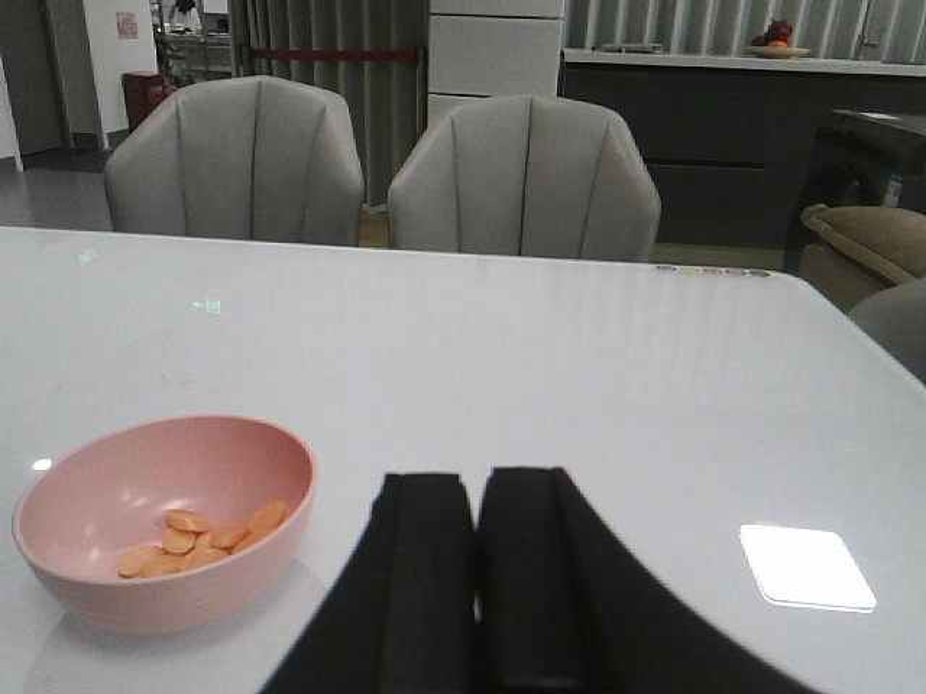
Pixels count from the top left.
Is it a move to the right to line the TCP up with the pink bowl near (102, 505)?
No.
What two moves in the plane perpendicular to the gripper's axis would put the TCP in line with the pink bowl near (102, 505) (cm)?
18.0 centimetres to the left / 13.4 centimetres down.
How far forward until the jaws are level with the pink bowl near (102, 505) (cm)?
20.1 centimetres.
